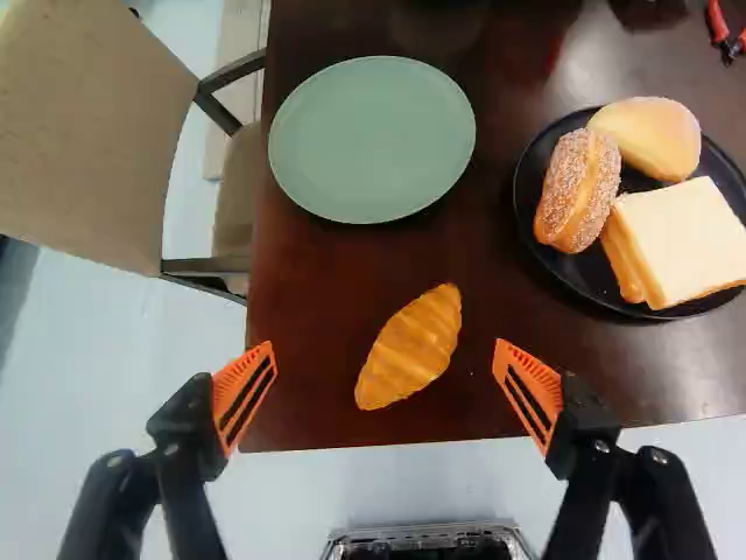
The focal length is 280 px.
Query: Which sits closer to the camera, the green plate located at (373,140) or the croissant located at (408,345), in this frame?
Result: Closer: the croissant
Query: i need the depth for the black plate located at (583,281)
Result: Depth: 28.6 cm.
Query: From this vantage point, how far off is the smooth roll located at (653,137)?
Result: 27.1 cm or so.
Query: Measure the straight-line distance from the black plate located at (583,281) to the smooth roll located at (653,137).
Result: Straight line: 16.0 cm.
